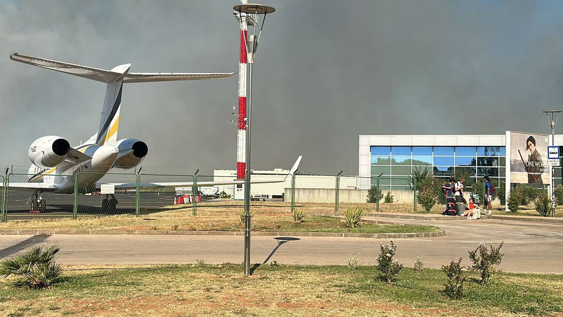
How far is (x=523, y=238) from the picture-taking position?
64.2ft

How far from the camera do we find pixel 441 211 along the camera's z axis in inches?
1386

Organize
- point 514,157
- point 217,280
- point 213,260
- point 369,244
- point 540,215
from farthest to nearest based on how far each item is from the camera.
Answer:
point 514,157 > point 540,215 > point 369,244 > point 213,260 > point 217,280

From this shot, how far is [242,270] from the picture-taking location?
1101 centimetres

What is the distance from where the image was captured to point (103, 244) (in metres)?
15.8

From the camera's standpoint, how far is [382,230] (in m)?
20.2

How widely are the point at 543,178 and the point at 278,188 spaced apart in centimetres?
2721

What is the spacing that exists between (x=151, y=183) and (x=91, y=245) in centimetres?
1348

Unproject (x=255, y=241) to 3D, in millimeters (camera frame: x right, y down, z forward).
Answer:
(-744, 2319, 17355)

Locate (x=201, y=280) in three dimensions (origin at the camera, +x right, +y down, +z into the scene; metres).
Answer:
(-1.28, 1.95, 9.83)

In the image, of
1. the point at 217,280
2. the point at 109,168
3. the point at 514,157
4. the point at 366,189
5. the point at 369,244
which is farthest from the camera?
the point at 366,189

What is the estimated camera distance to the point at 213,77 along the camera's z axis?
104 ft

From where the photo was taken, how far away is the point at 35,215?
82.5ft

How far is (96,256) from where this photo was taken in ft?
43.8

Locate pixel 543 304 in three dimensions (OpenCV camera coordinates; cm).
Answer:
(338, 188, 824)

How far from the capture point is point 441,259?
13789mm

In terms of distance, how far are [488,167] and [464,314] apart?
59.7 m

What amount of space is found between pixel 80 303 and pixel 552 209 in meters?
28.2

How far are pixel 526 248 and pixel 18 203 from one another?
34.5 m

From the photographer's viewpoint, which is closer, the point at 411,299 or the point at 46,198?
the point at 411,299

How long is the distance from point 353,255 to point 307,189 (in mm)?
34352

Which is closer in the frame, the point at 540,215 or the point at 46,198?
the point at 540,215
